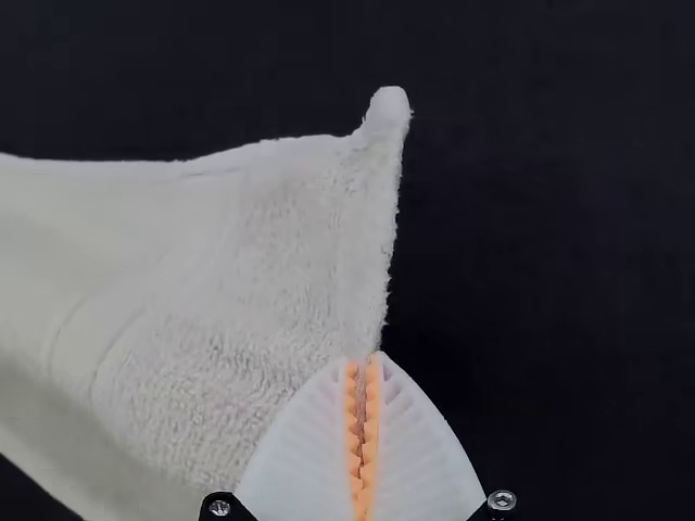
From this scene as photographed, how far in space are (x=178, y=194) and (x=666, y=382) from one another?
7.77 inches

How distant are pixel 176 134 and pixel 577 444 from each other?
22.1cm

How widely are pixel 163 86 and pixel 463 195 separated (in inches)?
6.86

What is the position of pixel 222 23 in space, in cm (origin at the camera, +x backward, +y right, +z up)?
(-29.5, -7.3, 13.8)

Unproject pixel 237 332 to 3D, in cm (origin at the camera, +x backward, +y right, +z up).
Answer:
(-20.3, -4.1, -2.0)

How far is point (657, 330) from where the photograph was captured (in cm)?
17.2

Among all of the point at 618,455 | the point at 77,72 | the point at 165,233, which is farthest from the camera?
the point at 77,72

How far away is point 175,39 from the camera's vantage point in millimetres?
303

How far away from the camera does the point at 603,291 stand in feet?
0.602

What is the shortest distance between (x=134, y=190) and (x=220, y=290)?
2.76 inches

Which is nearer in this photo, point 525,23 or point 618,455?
point 618,455

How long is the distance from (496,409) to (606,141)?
108 millimetres

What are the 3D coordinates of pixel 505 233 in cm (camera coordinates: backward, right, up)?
(-20.2, 5.2, 1.4)

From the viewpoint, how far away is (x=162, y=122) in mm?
276

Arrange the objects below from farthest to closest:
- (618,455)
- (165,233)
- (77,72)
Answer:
(77,72) → (165,233) → (618,455)

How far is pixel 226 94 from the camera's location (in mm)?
269

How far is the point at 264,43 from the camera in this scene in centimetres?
27.7

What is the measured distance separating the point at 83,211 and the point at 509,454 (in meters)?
0.203

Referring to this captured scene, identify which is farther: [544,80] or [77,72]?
[77,72]

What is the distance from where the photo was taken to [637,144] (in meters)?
0.198

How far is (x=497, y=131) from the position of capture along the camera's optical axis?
218mm

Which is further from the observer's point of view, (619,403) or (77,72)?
(77,72)

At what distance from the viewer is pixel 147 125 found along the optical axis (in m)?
0.279
